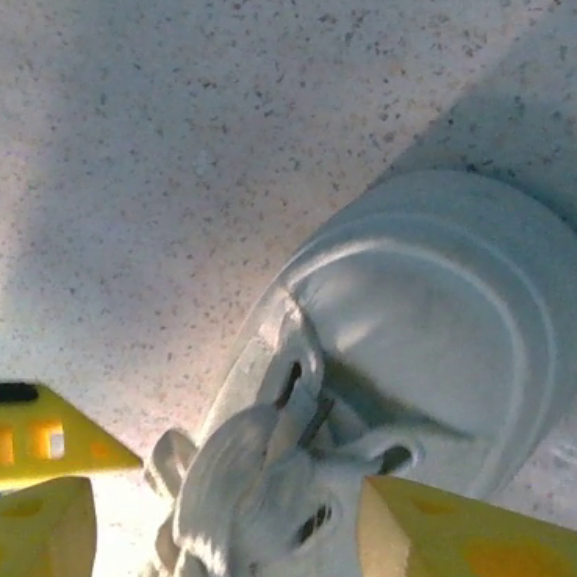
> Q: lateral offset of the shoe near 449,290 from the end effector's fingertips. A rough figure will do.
right: 6 centimetres
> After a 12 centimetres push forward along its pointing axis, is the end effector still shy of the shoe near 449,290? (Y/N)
N
